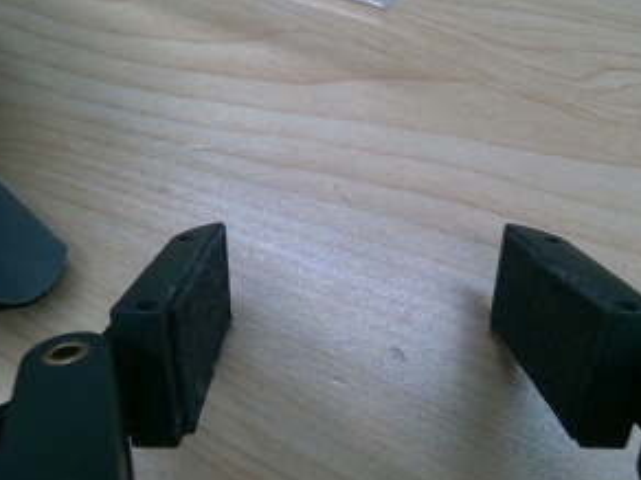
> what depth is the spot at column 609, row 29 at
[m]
About 0.16 m.
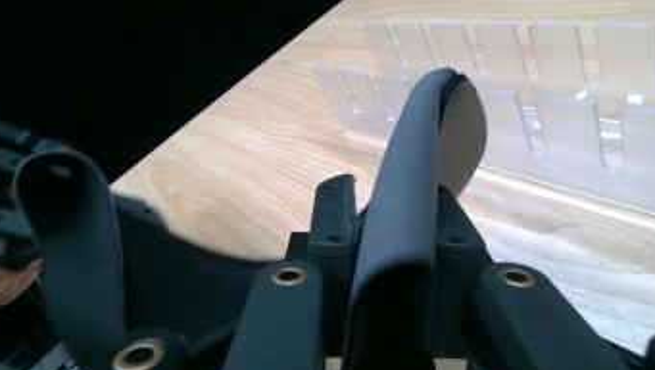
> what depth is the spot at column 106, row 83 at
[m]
About 0.80 m.
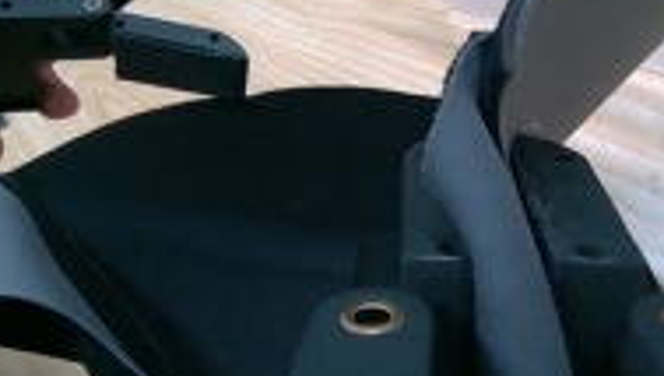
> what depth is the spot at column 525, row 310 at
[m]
About 0.08 m.
